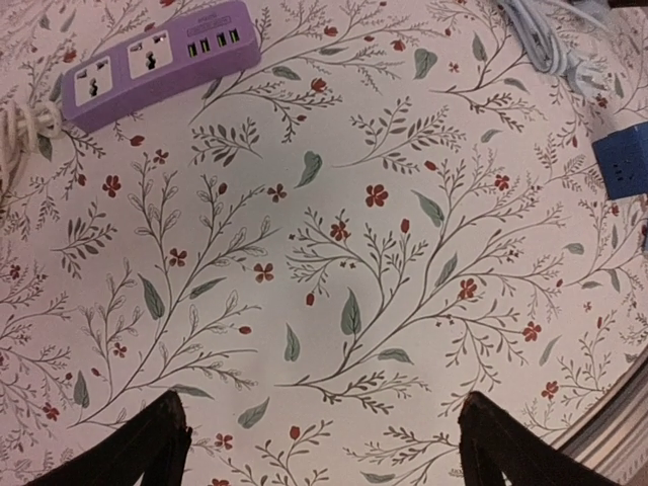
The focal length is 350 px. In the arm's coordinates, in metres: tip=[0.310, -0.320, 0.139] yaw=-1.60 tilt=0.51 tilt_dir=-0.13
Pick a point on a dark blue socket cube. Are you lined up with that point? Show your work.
Dark blue socket cube: at (620, 174)
Going straight down, the gripper lands at: (310, 331)
Error right in the picture ≈ 0.275 m
Error up in the picture ≈ 0.122 m
Picture right, in the arm's axes = (cos(yaw), sin(yaw)) = (cos(-1.60), sin(-1.60)) = (-0.029, -1.000)
Picture up, in the arm's axes = (-sin(yaw), cos(yaw)) = (1.000, -0.029)
Move = error right × picture right + error up × picture up = 0.275 × (-0.029, -1.000) + 0.122 × (1.000, -0.029) = (0.114, -0.279) m
New position = tip + move = (0.310, -0.320) + (0.114, -0.279) = (0.424, -0.599) m
Length of the move = √(0.114² + (-0.279)²) = 0.301 m
Lined up (within 0.02 m)? 0.301 ≥ 0.02, so no
